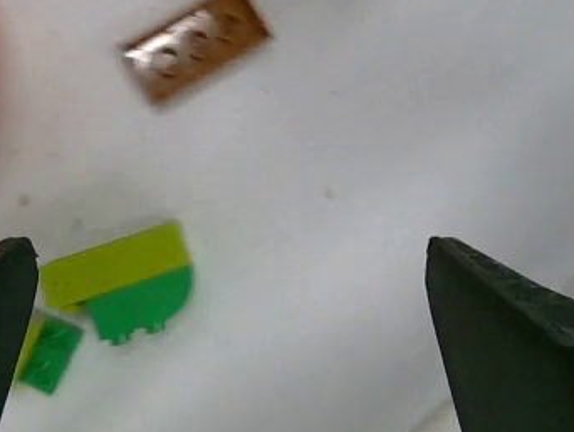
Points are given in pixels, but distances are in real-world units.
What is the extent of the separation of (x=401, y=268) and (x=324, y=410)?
79 millimetres

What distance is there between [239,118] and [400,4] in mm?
99

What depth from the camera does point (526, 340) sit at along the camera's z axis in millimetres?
100

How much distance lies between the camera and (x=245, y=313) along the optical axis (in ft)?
1.042

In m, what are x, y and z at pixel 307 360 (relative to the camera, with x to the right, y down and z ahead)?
(0.010, 0.070, 0.323)

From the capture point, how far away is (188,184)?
311 mm

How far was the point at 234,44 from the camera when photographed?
310 millimetres

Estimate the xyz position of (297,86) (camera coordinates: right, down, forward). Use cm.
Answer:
(0.5, -6.3, 31.8)

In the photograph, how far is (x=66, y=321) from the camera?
300 millimetres

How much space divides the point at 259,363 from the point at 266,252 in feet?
0.175

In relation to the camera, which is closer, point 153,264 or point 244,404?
point 153,264

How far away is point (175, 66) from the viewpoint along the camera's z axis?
0.997 feet

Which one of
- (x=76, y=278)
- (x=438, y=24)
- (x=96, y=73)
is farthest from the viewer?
(x=438, y=24)

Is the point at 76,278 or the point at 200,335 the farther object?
the point at 200,335

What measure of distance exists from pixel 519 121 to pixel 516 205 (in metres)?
0.042

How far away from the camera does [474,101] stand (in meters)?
0.331

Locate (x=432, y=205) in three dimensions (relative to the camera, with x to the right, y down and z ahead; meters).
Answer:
(0.071, -0.005, 0.330)

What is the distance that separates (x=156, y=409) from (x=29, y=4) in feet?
0.657

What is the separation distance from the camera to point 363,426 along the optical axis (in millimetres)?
328

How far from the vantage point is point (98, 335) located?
0.915 feet

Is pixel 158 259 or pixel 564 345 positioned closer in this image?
pixel 564 345

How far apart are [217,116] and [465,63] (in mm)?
127

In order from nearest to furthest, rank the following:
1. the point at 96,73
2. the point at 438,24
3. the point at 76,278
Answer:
the point at 76,278, the point at 96,73, the point at 438,24
